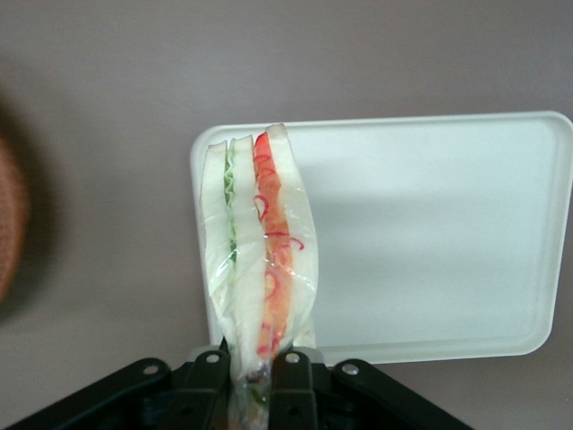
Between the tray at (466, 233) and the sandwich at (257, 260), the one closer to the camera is the sandwich.
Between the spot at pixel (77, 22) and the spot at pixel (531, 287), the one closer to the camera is the spot at pixel (77, 22).
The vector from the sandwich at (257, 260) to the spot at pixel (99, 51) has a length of 296 millimeters.
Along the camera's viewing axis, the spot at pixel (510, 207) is 362 millimeters out.
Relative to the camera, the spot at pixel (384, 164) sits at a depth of 349 millimeters.
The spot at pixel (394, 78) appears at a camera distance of 333 millimeters.
